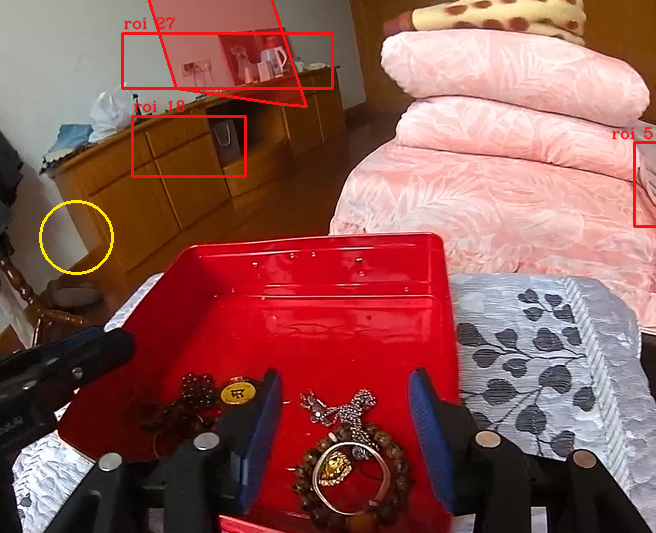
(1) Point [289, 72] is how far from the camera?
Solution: 215.7 cm
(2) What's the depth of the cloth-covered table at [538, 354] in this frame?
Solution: 22.1 cm
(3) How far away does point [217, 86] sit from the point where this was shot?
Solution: 211.1 cm
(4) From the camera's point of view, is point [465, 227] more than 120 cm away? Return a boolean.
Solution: False
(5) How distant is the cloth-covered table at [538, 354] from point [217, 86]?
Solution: 252.8 cm
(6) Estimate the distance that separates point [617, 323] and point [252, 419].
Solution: 31.2 cm
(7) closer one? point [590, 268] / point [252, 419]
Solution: Point [252, 419]
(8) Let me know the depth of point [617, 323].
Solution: 22.0 cm
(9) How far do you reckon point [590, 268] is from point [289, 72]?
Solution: 231.2 cm
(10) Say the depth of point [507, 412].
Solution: 19.1 cm
